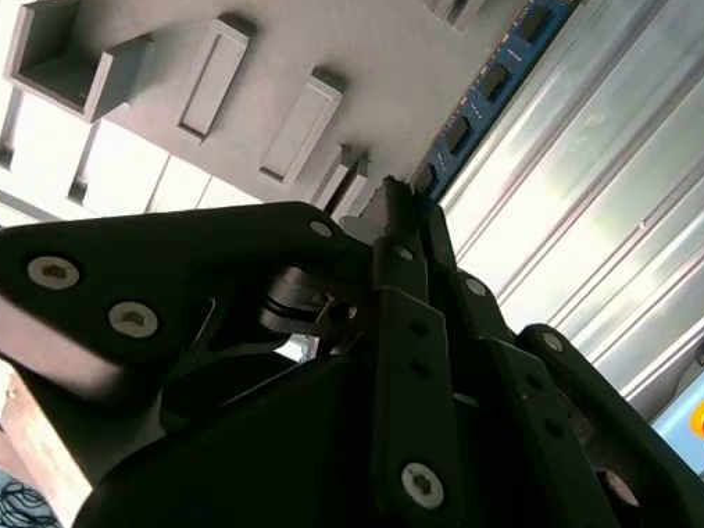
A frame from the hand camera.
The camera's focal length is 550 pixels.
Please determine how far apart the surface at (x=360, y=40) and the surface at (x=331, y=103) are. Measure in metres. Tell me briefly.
Around 0.031 m, point to point.

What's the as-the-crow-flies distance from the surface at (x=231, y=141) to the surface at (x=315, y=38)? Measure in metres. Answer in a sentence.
My estimate is 0.066 m.

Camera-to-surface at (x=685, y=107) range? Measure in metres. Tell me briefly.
Looks like 0.262 m.

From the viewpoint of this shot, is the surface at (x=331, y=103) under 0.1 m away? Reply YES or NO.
NO.

